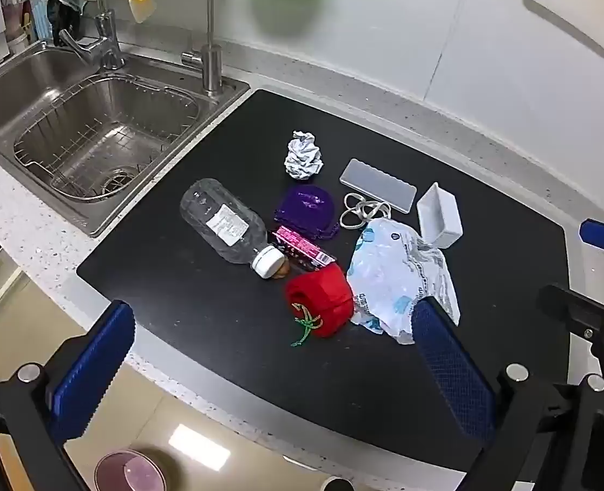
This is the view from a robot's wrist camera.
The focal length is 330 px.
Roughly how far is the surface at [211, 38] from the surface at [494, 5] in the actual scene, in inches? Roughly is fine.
Approximately 18 in
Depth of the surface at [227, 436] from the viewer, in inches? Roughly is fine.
Approximately 37 in
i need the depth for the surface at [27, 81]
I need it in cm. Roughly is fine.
Approximately 63 cm
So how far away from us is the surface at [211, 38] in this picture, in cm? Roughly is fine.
Approximately 46 cm
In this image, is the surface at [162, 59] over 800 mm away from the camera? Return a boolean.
False
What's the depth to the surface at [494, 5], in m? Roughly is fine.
Approximately 0.33 m
